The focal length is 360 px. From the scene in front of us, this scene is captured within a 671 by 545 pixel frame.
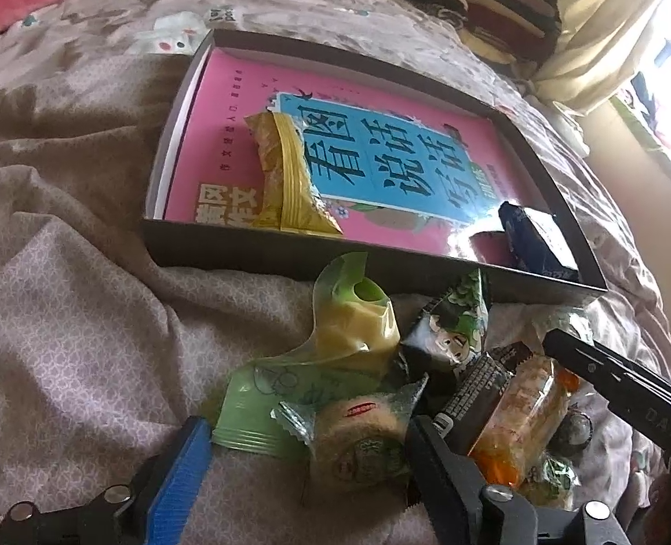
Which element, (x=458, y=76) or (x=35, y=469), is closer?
(x=35, y=469)

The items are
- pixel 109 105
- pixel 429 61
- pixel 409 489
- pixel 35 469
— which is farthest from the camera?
pixel 429 61

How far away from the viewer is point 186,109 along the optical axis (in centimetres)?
19.3

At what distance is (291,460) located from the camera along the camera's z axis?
0.371 ft

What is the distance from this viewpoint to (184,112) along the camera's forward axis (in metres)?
0.189

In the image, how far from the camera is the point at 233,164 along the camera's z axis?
0.187m

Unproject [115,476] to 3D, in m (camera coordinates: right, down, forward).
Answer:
(-0.071, 0.063, 0.085)

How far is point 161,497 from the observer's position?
0.063 metres

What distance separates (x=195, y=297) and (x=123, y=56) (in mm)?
212

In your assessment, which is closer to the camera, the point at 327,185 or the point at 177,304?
the point at 177,304

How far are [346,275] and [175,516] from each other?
0.104 metres

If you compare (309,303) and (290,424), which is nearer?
(290,424)

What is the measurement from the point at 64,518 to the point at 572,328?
25.9 centimetres

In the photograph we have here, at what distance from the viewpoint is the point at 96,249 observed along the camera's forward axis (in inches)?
4.56

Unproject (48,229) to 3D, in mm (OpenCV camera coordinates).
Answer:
(-110, -22, 107)

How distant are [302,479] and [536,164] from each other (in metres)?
0.332

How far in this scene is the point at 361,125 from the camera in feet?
0.836

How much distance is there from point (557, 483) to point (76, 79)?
0.359 metres

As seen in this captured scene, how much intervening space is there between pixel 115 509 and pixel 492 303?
0.672 feet

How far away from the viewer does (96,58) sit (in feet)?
0.670

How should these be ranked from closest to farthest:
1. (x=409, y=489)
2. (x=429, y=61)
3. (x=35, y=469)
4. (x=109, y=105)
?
1. (x=35, y=469)
2. (x=409, y=489)
3. (x=109, y=105)
4. (x=429, y=61)

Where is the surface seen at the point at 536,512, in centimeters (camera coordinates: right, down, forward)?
(5.1, 5.5, 6.2)

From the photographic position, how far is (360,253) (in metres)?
0.145
